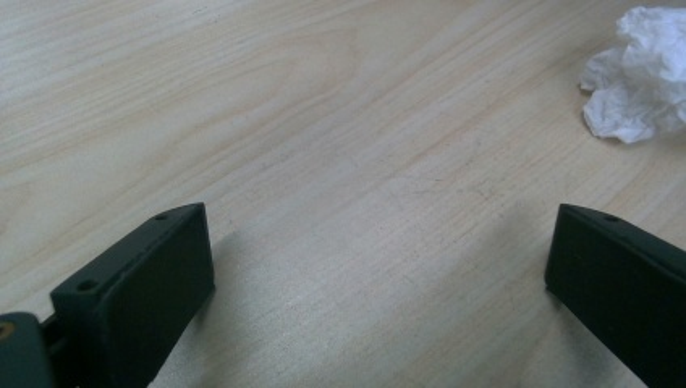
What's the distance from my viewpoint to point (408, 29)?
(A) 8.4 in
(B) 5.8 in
(B)
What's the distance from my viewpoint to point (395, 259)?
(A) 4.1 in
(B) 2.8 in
(A)
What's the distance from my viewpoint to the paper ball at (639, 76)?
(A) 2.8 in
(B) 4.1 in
(B)
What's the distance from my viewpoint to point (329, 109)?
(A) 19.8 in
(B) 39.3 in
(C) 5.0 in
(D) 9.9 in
(C)
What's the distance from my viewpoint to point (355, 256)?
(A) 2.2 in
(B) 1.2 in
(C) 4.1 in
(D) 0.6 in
(C)
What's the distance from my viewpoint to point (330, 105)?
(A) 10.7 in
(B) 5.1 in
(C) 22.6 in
(B)
